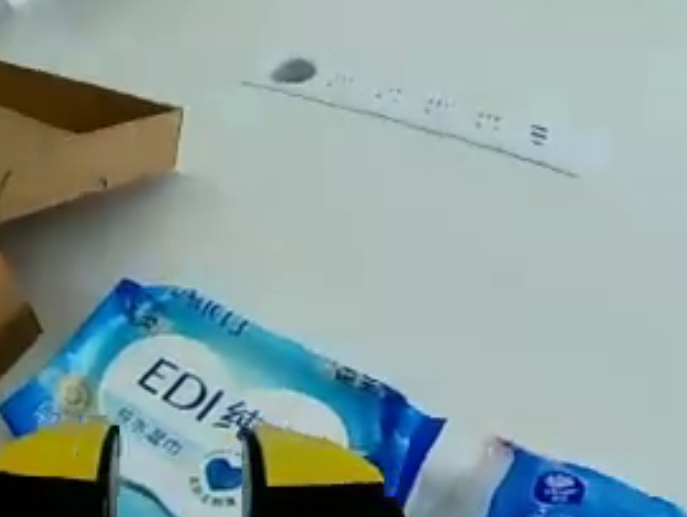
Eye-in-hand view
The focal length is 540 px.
Operator: Estimate the distance between the camera and the spot at pixel x=589, y=286. Give it in m.
Robot: 0.312 m
Operator: Please identify which of the spot at pixel x=194, y=299 and the spot at pixel x=288, y=177 is nearest the camera.
Robot: the spot at pixel x=194, y=299
Operator: What is the true 3D distance from the spot at pixel x=194, y=299 to the spot at pixel x=337, y=59? Give it in m.
Robot: 0.298 m
Operator: For this image, determine the depth of the spot at pixel x=166, y=62. Give it in m.
Robot: 0.456 m
Operator: checking depth order, the spot at pixel x=446, y=250 or the spot at pixel x=337, y=59 nearer the camera?
Robot: the spot at pixel x=446, y=250
Operator: the depth at the spot at pixel x=390, y=515? Give it in m.
Robot: 0.085 m
Operator: Calculate the distance from the spot at pixel x=166, y=62 to the spot at pixel x=390, y=515. Give it in m.
Robot: 0.467 m
